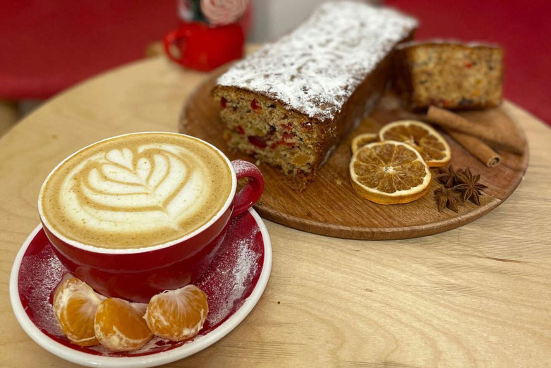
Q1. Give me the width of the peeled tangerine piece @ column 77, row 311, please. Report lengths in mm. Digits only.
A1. 25

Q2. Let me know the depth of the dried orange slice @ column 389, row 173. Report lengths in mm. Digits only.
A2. 510

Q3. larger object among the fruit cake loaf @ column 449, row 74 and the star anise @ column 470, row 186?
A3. fruit cake loaf

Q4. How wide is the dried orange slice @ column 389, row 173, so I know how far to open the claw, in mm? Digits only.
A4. 59

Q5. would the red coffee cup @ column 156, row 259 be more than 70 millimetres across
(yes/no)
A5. yes

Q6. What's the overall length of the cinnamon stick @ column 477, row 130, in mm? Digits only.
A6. 84

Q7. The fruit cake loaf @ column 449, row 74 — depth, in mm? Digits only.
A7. 608

